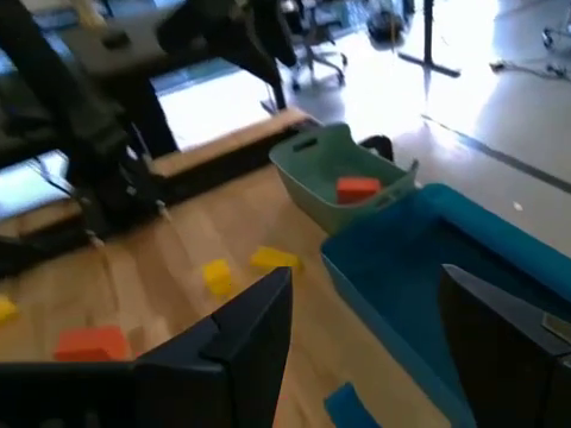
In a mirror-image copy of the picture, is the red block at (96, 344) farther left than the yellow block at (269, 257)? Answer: No.
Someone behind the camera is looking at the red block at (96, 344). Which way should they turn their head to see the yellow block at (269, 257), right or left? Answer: Right.
